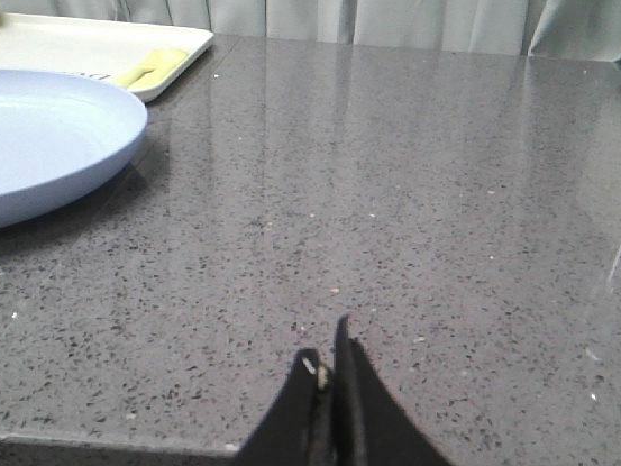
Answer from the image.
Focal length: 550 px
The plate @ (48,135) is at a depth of 37.5 centimetres.
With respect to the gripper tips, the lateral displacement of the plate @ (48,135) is 18.8 centimetres to the left.
